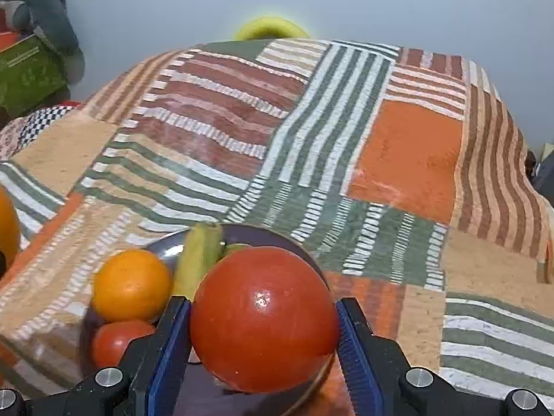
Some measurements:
Prompt: If a vertical line swept across the image from right to left, which would it hit last: the small orange at (134, 284) or the red tomato at (263, 330)?
Response: the small orange

Prompt: If a lamp at the camera lit two equally pale objects, which would get more light, the red tomato at (263, 330) or the small orange at (134, 284)?
Response: the red tomato

Prompt: Does the small orange at (134, 284) fail to be farther from the lens than the red tomato at (263, 330)?
Response: no

Prompt: Told to pick the object farther left in the photo, which should the robot choose: the red tomato at (263, 330) or the small orange at (134, 284)?
Response: the small orange

